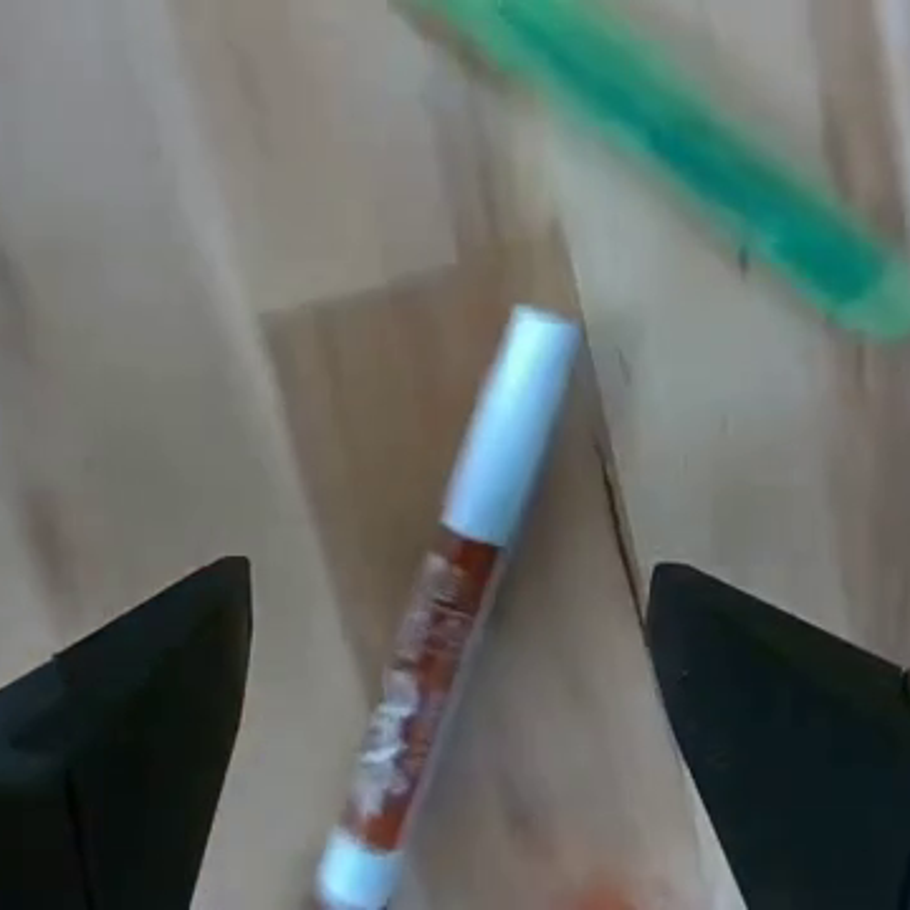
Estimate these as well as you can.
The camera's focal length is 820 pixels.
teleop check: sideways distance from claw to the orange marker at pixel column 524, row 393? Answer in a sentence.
Measured sideways from the fingers, the position of the orange marker is 0.3 inches to the right.

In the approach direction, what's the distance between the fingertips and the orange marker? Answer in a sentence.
Moving straight along its axis, the tool tip reaches the level of the orange marker after 0.4 inches.

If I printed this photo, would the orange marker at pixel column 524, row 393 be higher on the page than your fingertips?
Yes.

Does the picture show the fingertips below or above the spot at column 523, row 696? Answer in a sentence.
The fingertips appear above the spot at column 523, row 696 in the picture.

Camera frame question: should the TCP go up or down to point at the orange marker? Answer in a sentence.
In this camera frame, the fingers aim at the orange marker once they move up.

